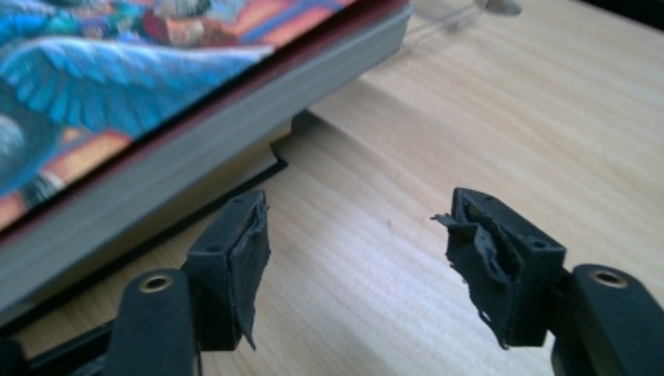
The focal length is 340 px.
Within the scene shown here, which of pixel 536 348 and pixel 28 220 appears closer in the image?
pixel 28 220

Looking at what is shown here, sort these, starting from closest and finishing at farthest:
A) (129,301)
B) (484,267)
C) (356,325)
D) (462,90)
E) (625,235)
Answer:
(129,301), (484,267), (356,325), (625,235), (462,90)

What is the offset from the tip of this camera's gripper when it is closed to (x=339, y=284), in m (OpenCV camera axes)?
(-0.005, 0.036, 0.037)

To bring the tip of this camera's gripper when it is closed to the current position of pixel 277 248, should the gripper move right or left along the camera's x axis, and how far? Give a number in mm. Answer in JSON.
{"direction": "left", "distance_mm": 33}

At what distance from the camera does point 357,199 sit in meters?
0.178

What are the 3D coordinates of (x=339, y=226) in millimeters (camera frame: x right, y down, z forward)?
(4, 19, 167)

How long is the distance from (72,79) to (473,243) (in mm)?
124

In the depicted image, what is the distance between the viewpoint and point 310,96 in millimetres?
134

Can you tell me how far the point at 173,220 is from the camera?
0.157 m

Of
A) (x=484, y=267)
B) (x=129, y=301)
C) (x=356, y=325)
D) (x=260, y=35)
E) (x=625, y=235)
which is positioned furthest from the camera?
(x=625, y=235)

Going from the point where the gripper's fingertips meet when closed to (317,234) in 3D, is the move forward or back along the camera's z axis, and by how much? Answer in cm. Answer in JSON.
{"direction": "forward", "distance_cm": 5.1}

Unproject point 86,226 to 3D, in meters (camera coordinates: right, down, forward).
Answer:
(-0.062, 0.010, 0.085)

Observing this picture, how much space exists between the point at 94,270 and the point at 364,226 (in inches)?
4.68

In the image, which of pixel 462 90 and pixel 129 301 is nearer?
pixel 129 301

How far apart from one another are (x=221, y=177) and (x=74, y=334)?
0.272 ft

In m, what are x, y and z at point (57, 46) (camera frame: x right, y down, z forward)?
(-0.093, -0.048, 0.114)

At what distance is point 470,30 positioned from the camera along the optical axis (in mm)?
303

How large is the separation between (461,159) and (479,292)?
0.135 m

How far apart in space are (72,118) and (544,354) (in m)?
0.186

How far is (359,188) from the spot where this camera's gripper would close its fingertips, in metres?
0.071

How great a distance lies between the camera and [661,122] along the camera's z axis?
243 millimetres

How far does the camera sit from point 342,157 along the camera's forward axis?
195 millimetres

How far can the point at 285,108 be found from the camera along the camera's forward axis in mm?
126

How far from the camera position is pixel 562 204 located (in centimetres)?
18.9

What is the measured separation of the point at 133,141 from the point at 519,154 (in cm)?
20.8

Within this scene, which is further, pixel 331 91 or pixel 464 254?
pixel 331 91

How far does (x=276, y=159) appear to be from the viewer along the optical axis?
0.184 metres
